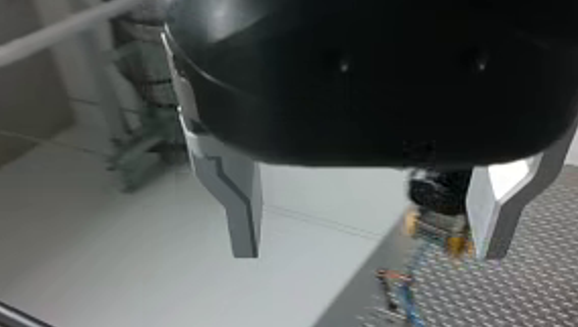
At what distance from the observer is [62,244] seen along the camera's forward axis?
7.240 ft

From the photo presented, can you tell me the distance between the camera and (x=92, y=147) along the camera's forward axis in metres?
2.854

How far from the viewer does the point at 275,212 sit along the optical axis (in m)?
2.203

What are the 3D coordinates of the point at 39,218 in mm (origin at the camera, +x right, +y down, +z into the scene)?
(-937, 209, 2379)

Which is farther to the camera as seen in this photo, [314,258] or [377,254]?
[314,258]

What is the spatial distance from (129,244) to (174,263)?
0.217 metres

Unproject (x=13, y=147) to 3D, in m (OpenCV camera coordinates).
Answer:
(-1.228, -0.069, 2.845)

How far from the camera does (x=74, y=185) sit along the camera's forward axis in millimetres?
2563

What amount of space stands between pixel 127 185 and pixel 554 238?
1905mm

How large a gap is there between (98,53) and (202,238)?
72.2 centimetres

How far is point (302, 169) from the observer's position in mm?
2024

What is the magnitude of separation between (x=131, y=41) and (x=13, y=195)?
0.836 meters

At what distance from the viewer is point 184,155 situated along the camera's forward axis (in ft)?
8.573

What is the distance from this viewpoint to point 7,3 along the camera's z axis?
2.613 m

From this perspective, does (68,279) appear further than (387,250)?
Yes

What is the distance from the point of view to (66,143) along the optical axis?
9.608 ft

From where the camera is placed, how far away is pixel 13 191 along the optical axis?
2585mm

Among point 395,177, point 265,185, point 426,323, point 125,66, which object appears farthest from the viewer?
point 125,66

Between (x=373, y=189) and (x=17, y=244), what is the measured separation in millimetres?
1290

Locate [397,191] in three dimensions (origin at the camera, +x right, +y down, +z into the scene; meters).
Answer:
(0.331, 0.086, 1.863)

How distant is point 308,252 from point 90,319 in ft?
2.262

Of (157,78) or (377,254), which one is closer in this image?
(377,254)

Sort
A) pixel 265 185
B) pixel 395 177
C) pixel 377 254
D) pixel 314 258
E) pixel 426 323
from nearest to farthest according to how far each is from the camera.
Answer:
pixel 426 323
pixel 377 254
pixel 395 177
pixel 314 258
pixel 265 185
